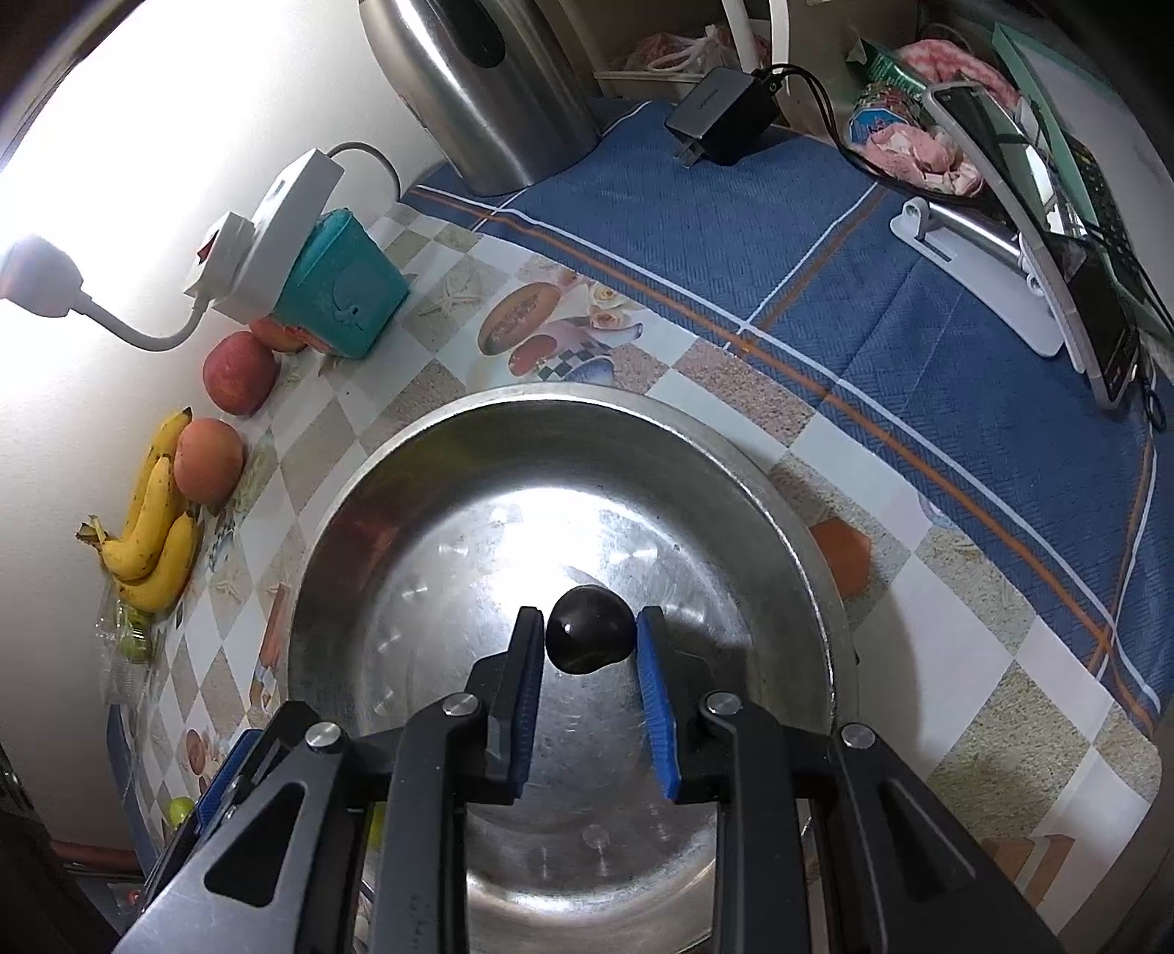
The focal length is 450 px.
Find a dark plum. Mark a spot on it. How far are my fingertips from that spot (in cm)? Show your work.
Where the fingertips would meet: at (588, 628), depth ~ 12.9 cm
Dark plum: at (589, 637), depth ~ 11.8 cm
Ahead = object depth - fingertip depth = 11.8 - 12.9 = -1.1 cm
Right of the fingertips ~ 0.0 cm
Down from the fingertips ~ -0.1 cm
Straight-line distance = sqrt(ahead**2 + right**2 + down**2) = sqrt((-1.1)**2 + 0.0**2 + (-0.1)**2) = 1.1 cm
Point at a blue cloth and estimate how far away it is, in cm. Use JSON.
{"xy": [808, 235], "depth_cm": 18.1}
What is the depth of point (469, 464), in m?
0.185
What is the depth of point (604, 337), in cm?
20.0
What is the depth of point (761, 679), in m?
0.130
